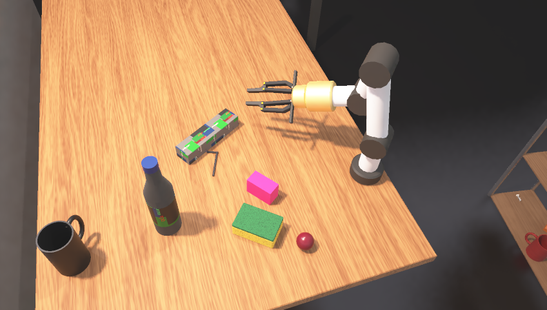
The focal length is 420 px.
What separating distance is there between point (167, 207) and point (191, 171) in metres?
0.208

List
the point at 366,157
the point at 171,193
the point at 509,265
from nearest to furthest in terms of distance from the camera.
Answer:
the point at 171,193 < the point at 366,157 < the point at 509,265

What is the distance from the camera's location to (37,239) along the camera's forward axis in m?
0.798

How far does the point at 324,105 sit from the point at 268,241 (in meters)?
0.335

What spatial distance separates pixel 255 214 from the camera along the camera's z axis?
0.935 meters

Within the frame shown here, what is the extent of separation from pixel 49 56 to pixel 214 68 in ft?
1.718

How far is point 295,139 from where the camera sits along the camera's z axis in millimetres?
1134

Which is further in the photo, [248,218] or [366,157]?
[366,157]

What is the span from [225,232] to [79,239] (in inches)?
11.91

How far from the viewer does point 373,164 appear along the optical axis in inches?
39.55

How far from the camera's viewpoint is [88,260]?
2.887 feet

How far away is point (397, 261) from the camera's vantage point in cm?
92.0

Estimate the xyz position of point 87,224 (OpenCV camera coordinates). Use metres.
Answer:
(-0.424, 0.158, 0.946)

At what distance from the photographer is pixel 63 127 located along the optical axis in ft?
3.700

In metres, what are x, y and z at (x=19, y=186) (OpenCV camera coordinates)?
(-0.747, 0.094, 1.221)

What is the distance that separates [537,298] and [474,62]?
1478 millimetres

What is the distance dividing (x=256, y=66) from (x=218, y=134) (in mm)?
332

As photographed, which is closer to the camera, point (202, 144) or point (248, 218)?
point (248, 218)

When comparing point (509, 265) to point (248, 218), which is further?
point (509, 265)

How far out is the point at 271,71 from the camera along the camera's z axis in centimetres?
131.1

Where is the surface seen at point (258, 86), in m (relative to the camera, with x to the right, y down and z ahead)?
(-0.046, -0.209, 1.264)

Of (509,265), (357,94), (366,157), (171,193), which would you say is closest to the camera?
(171,193)

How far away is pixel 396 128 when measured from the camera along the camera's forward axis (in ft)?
7.178
